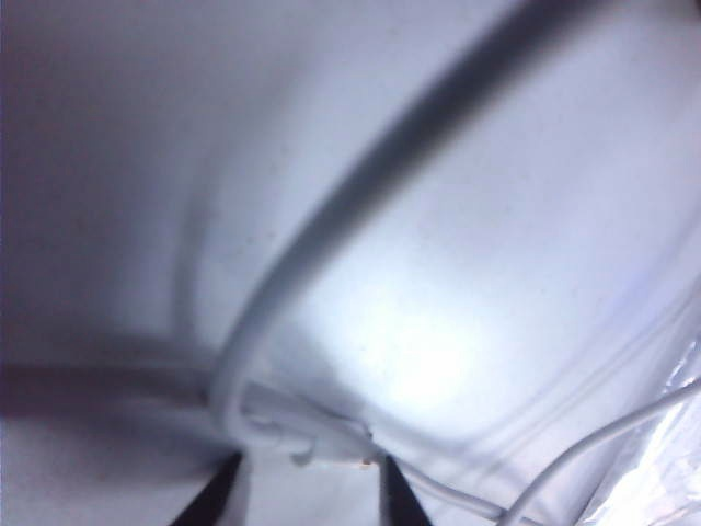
1. how far away is the surface at <37, 317> from the camera in this shot
In cm, please. No need to be exact.
7 cm.
2. how far away is the surface at <390, 41> from the camera in this shot
In cm, please. No need to be exact.
6 cm.
3. how far away is the surface at <498, 216> from the camera in this shot
In cm, please. No need to be exact.
9 cm.
